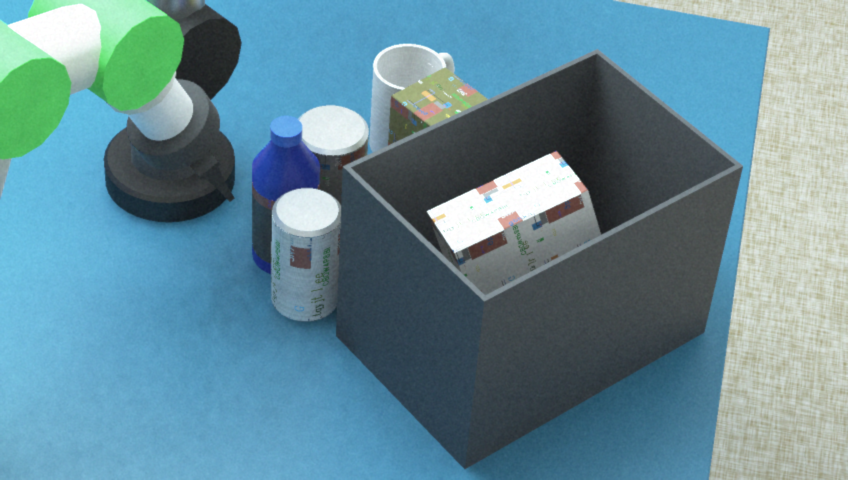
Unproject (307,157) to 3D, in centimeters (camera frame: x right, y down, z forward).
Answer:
(-11.1, -7.8, 186.4)

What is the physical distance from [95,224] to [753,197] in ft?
4.83

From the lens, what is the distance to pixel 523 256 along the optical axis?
173.5cm

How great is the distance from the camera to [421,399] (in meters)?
1.79

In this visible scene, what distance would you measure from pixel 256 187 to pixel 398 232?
0.23 metres

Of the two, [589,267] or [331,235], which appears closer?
[589,267]

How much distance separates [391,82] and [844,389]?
1.11 metres

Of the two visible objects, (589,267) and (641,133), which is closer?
(589,267)

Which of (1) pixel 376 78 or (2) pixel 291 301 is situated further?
(1) pixel 376 78

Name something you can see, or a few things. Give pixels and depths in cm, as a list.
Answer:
- can (305,254): 182.8 cm

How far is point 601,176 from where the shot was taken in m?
1.95

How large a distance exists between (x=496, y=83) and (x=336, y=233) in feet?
1.36

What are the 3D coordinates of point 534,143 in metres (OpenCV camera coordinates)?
(0.107, -0.093, 1.894)

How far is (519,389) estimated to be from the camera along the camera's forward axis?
1.75 metres

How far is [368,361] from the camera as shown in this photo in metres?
1.85

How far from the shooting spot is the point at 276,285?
1.88 m

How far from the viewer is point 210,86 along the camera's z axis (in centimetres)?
190.0

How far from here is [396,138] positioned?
74.44 inches
